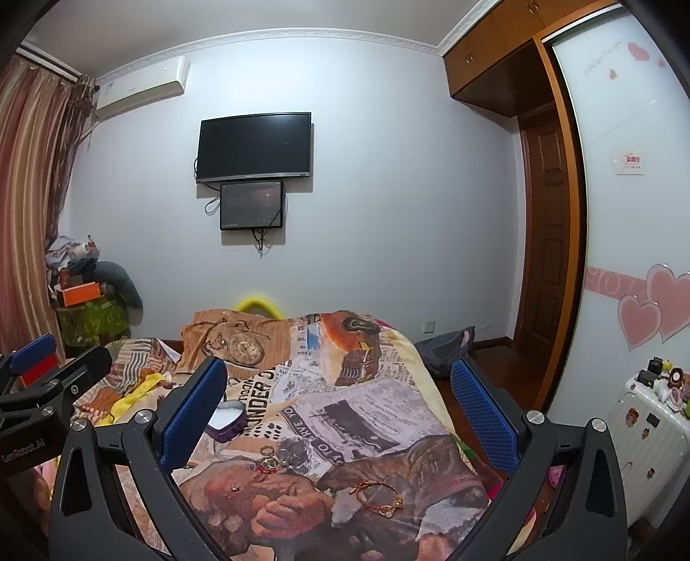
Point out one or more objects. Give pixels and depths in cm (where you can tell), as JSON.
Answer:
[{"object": "gold ring", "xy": [266, 450]}, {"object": "wardrobe", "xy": [611, 223]}, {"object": "tiny stud", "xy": [234, 488], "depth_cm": 24.2}, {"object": "white suitcase", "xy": [651, 440]}, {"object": "box", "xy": [227, 421], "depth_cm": 43.0}, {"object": "red-and-gold bracelet", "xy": [380, 496]}]

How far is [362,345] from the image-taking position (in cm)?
86.1

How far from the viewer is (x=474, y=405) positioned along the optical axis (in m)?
0.09

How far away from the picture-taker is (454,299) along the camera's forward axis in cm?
185.2

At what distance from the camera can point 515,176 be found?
5.647ft

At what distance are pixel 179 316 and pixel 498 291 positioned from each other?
7.988 feet

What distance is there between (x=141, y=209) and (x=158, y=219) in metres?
0.18

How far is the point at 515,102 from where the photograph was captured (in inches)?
51.64

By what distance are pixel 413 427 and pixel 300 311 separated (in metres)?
1.36

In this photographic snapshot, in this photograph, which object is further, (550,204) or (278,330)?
(550,204)

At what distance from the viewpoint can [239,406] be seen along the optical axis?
0.47 meters

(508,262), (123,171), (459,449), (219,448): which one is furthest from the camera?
(508,262)

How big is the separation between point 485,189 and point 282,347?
1816 mm

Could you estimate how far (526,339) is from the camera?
1726 millimetres

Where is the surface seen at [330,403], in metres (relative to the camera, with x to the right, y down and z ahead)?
(-0.013, 0.236, 0.496)

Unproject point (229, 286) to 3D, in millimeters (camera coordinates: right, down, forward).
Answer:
(-691, 5, 1618)

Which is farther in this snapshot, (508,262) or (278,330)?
(508,262)

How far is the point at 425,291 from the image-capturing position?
1804 millimetres
